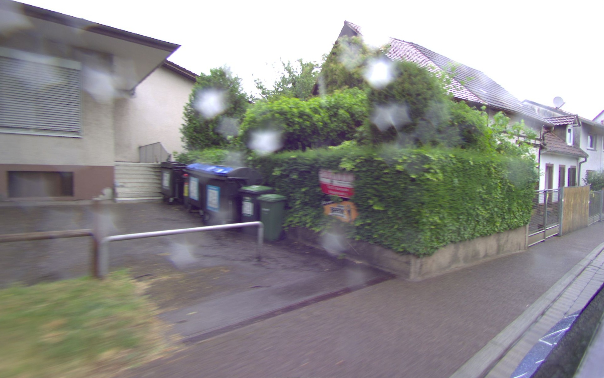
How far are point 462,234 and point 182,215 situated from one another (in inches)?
269

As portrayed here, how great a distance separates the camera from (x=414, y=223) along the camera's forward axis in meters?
4.57

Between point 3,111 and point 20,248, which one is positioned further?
point 3,111

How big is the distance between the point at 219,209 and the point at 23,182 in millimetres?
6719

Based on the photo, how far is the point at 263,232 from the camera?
6735mm

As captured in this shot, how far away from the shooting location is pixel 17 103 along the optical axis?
9200 mm

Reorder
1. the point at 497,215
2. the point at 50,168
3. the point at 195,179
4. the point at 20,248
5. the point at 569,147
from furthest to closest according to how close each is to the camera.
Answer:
the point at 569,147 > the point at 50,168 > the point at 195,179 > the point at 497,215 > the point at 20,248

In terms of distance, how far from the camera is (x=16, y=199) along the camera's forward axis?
926cm

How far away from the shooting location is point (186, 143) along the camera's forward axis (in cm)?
1199

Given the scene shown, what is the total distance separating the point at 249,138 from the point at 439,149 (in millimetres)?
5375

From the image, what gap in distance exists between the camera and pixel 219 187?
7299 millimetres

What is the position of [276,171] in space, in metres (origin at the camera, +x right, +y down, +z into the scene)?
(-0.50, -0.30, 7.17)

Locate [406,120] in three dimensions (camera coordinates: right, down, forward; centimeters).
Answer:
(178, -102, 509)

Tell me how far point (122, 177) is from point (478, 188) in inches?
449

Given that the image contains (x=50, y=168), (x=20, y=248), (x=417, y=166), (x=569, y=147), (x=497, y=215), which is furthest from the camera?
(x=569, y=147)

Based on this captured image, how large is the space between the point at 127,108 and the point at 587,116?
103ft

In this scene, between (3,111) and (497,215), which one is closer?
(497,215)

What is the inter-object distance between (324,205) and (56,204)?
811cm

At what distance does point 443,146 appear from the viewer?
570 centimetres

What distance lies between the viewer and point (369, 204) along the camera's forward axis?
5132mm

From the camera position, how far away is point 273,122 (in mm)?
7702

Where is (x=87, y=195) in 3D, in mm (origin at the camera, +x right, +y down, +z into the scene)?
(-6982, 325, 10372)

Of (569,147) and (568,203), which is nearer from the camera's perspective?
(568,203)
